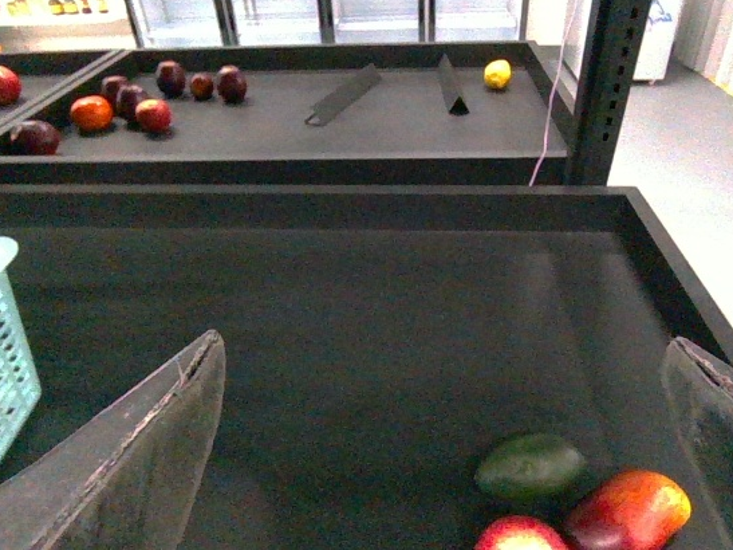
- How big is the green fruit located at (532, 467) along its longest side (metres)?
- About 0.095 metres.
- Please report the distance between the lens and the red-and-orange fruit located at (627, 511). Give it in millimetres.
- About 415 millimetres.
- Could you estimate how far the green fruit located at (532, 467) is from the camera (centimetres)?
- About 46.2 centimetres.
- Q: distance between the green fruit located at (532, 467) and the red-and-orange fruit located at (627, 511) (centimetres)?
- About 8.0 centimetres.
